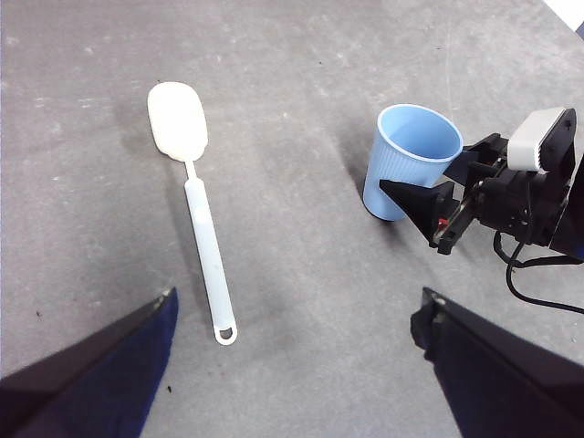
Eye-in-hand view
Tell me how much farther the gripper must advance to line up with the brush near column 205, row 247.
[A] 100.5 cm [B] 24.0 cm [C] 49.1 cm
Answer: [B] 24.0 cm
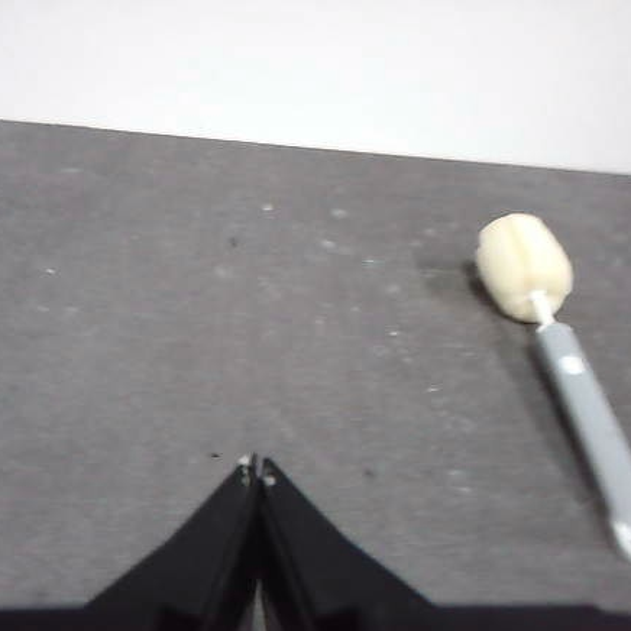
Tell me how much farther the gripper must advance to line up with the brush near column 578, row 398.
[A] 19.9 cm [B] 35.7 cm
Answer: [A] 19.9 cm
